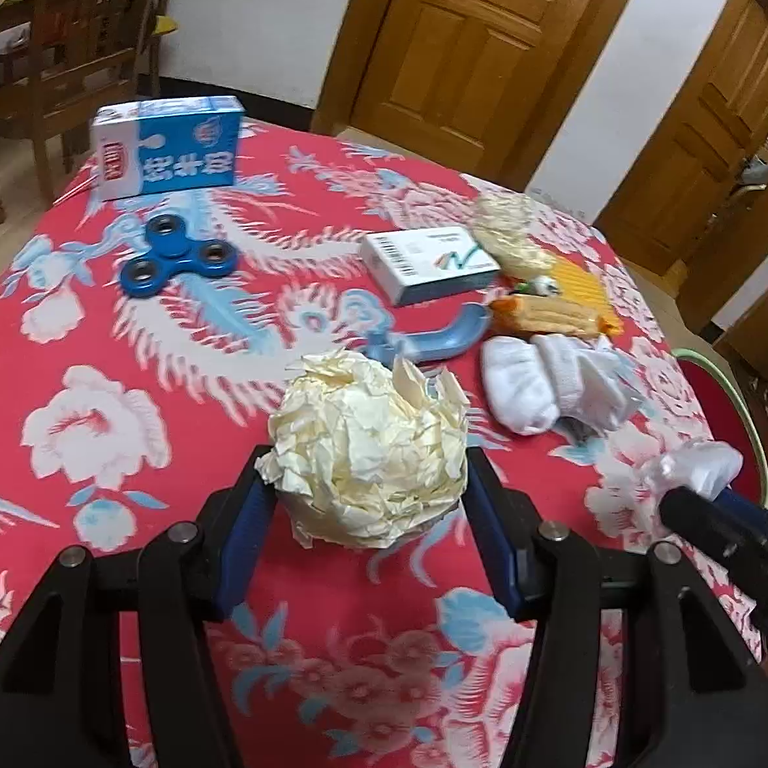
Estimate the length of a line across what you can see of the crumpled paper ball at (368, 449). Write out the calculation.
Physical span ≈ 5.2 cm
Edge pixels: (273, 446), (465, 453)
Span in pixels = sqrt((465 - 273)^2 + (453 - 446)^2) = 192 px
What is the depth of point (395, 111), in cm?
170.1
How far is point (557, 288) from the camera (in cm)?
24.3
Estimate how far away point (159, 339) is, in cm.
18.2
